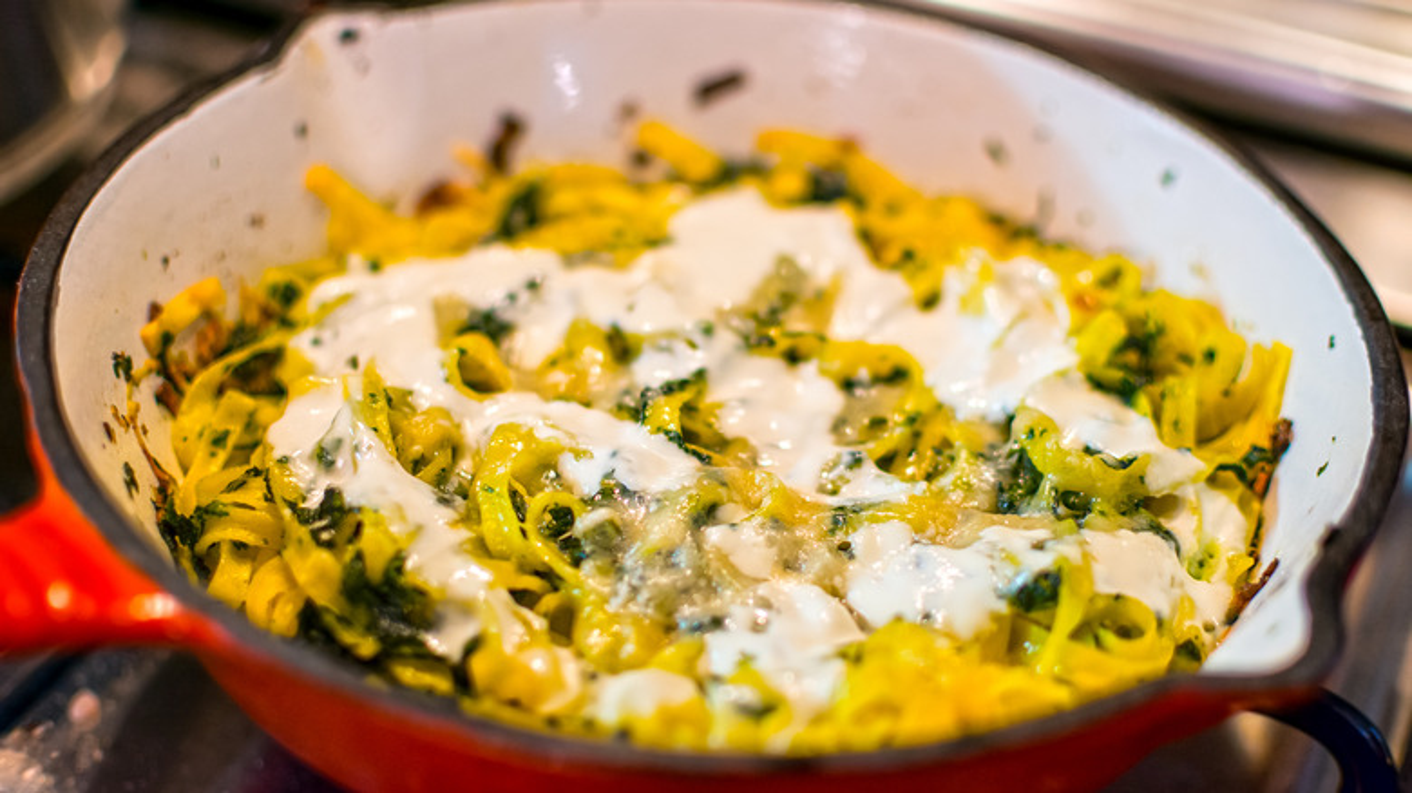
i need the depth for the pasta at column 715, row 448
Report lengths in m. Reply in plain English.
Seen from the camera, the pasta at column 715, row 448 lies at a depth of 0.315 m.
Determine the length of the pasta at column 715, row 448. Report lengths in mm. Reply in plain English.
The span of the pasta at column 715, row 448 along its longest direction is 215 mm.
